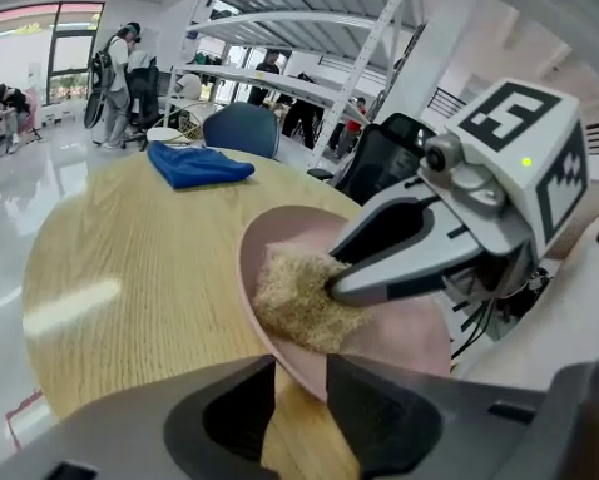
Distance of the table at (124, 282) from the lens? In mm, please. 111 millimetres from the camera.
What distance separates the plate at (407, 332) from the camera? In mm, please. It's roughly 183 millimetres from the lens.
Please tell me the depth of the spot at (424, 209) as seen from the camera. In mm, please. The depth is 119 millimetres.
